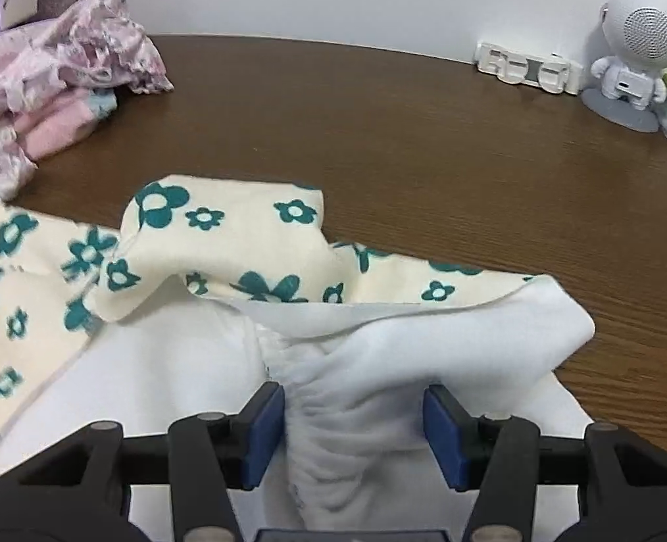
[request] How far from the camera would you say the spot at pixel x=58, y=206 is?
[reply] About 25.3 centimetres from the camera.
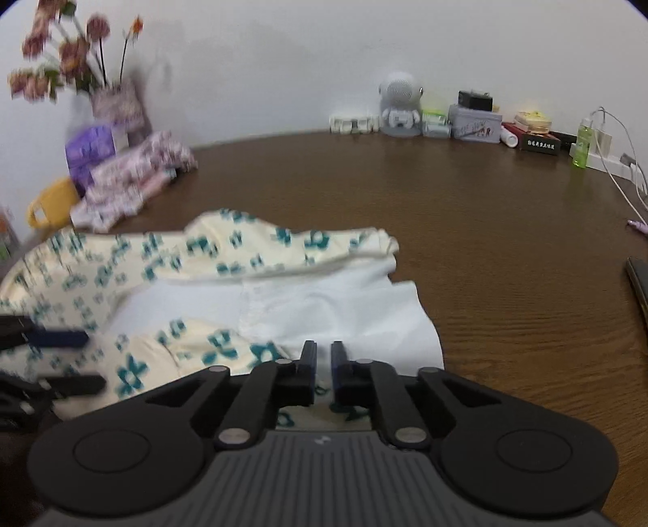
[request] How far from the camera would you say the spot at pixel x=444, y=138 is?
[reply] About 52.4 centimetres from the camera.
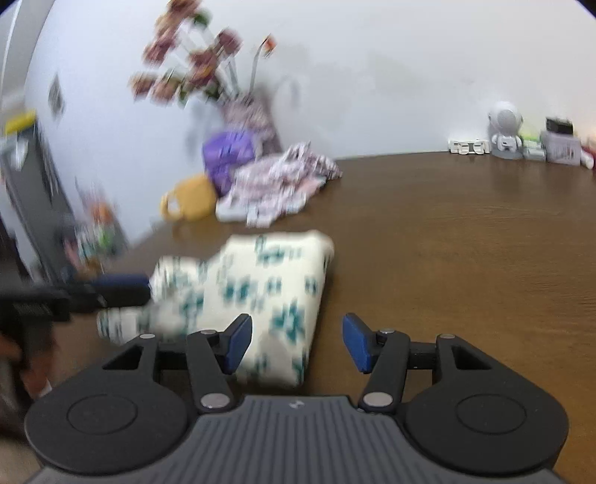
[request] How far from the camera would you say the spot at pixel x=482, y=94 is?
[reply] About 47.6 centimetres from the camera.
